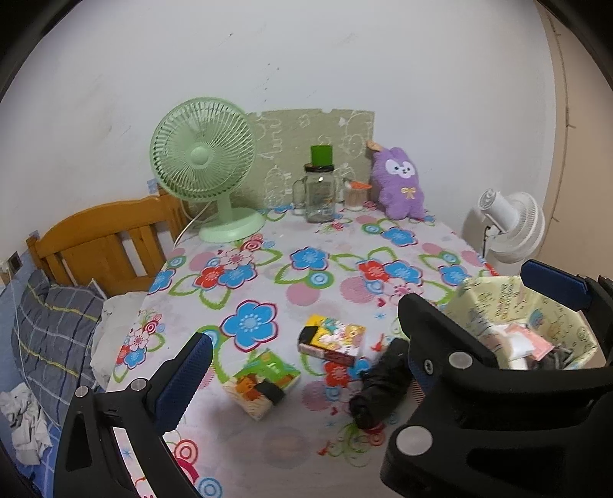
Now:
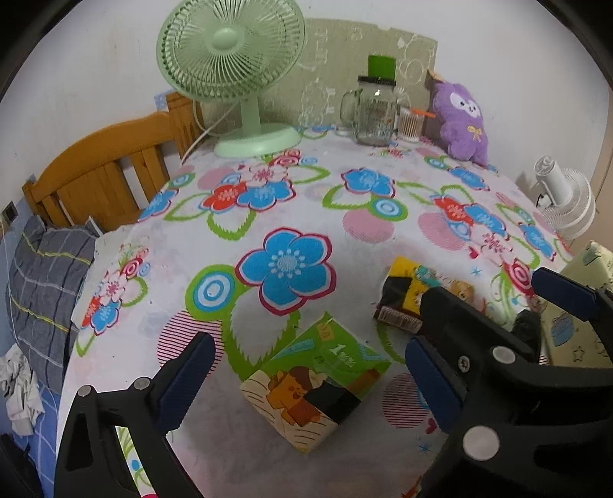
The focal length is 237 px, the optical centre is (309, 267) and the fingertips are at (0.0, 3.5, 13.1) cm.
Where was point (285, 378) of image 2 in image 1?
[244, 379]
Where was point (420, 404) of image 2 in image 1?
[326, 398]
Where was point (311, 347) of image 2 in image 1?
[257, 364]
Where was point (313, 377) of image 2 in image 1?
[258, 378]
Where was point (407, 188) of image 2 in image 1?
[338, 260]
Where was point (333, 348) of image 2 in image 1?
[268, 364]
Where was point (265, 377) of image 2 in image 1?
[235, 379]
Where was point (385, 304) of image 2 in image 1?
[301, 342]
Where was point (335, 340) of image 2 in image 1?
[270, 361]
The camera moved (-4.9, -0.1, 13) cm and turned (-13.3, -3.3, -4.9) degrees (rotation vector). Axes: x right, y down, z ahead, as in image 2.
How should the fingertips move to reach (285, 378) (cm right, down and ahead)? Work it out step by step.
Same point in image 1: (244, 379)
Lens distortion: too large to triangulate
Depth by eye: about 11.2 cm
Right of the camera: about -1.2 cm
Down from the camera: about 5.7 cm
From the fingertips = (right, down, depth) - fingertips = (-1.2, 5.7, 11.2) - (0.0, 3.5, 13.1) = (-1.2, 2.2, -1.9) cm
Between the fingers? maybe
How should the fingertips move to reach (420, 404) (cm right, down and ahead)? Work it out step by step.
Same point in image 1: (326, 398)
Lens distortion: too large to triangulate
Depth by eye: about 12.0 cm
Right of the camera: about 7.1 cm
Down from the camera: about 8.7 cm
From the fingertips = (right, down, depth) - fingertips = (7.1, 8.7, 12.0) - (0.0, 3.5, 13.1) = (7.1, 5.2, -1.1) cm
Between the fingers? no
